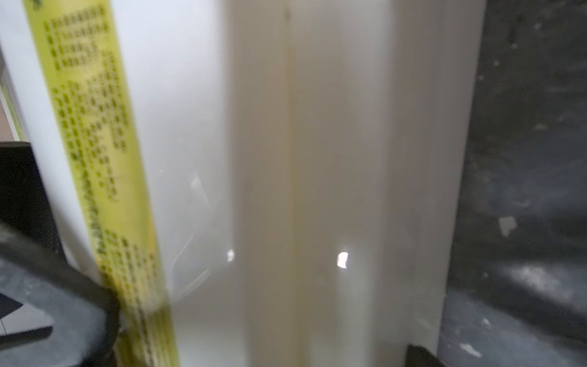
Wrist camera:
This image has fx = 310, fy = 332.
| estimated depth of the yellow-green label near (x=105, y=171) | 0.066 metres |
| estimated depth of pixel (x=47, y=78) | 0.064 metres |
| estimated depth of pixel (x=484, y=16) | 0.090 metres |
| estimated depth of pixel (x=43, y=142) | 0.072 metres |
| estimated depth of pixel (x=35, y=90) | 0.067 metres |
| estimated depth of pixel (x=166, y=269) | 0.068 metres |
